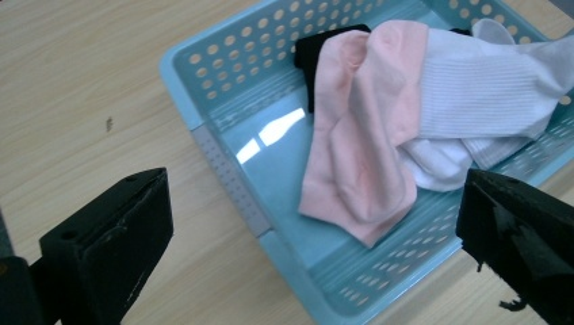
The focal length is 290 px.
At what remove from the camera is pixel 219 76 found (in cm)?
24.9

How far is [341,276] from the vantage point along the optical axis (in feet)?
0.75

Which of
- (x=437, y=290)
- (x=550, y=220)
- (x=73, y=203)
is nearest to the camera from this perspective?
(x=550, y=220)

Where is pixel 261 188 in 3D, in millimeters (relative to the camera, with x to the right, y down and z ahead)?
(-22, 23, 255)

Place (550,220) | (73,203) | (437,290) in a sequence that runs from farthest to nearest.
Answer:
(73,203)
(437,290)
(550,220)

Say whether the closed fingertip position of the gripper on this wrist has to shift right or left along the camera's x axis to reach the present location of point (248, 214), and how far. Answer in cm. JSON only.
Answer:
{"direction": "left", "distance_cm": 3.2}

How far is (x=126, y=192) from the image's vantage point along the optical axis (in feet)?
0.24

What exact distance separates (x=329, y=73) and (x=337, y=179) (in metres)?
0.09

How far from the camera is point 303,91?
0.941 ft

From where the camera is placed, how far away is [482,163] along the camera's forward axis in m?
0.25

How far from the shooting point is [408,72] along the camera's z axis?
241mm

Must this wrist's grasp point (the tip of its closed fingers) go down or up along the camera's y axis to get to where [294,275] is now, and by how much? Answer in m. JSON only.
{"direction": "down", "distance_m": 0.053}

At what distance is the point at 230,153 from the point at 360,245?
13.7cm

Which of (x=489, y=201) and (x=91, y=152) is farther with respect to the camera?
(x=91, y=152)

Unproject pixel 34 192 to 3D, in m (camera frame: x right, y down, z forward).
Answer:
(-0.224, 0.027, 0.259)

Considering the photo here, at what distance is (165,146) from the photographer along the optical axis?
0.892 ft

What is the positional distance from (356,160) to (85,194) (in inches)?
9.31

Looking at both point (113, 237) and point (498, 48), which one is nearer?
point (113, 237)

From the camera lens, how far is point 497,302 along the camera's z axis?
22.6 cm

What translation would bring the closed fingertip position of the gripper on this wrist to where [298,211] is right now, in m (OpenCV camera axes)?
(0.000, 0.032, 0.123)

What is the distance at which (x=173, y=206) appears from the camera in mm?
253

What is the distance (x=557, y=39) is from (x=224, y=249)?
1.033 feet

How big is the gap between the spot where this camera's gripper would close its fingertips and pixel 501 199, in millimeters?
60

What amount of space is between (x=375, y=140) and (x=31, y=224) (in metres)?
0.29

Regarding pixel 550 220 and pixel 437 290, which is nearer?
pixel 550 220

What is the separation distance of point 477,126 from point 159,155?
0.922ft

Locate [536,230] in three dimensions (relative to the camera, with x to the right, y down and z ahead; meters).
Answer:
(0.054, 0.015, 0.063)
